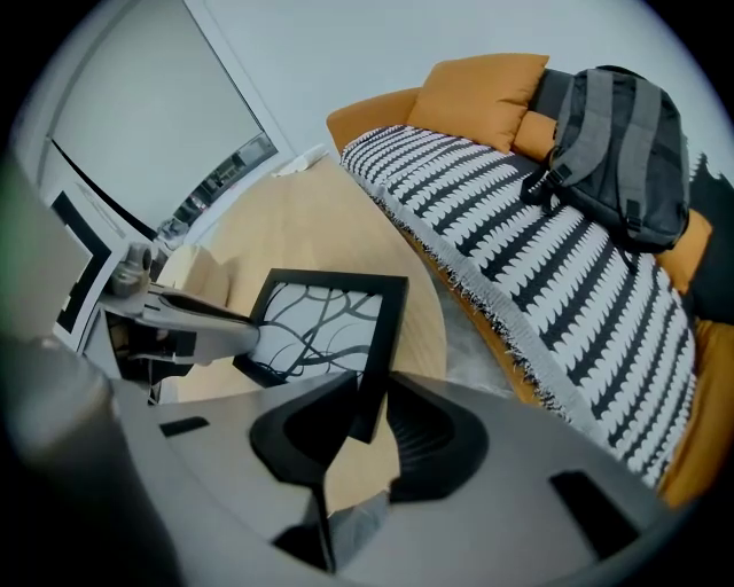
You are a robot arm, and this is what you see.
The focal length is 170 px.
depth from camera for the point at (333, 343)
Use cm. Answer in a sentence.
The depth is 12.8 centimeters.
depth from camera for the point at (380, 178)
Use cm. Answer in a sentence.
The depth is 45.3 centimeters.
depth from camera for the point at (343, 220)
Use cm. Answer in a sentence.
The depth is 24.5 centimeters.
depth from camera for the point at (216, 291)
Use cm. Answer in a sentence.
The depth is 23.4 centimeters.
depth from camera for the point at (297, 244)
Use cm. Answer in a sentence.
The depth is 25.4 centimeters.
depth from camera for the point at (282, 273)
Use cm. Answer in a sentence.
The depth is 16.3 centimeters.
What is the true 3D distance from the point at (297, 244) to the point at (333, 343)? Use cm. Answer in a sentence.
My estimate is 18.9 centimeters.
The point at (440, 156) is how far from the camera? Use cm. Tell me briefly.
Estimated at 38.2 centimeters.
